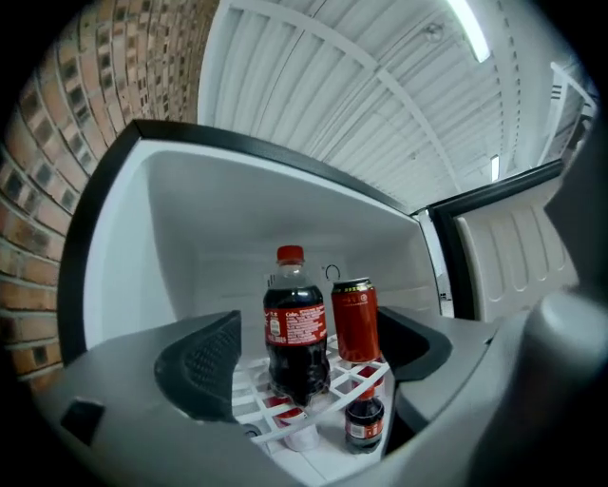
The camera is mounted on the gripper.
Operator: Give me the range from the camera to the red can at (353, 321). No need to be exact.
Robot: 16 centimetres.
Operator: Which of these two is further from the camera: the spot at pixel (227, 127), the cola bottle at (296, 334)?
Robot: The spot at pixel (227, 127).
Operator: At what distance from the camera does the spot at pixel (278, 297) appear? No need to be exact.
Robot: 12 centimetres.
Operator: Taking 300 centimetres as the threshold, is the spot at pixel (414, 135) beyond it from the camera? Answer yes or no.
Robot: No.
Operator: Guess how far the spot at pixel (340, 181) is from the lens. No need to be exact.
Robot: 13 centimetres.
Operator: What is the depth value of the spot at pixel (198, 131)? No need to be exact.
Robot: 7 centimetres.
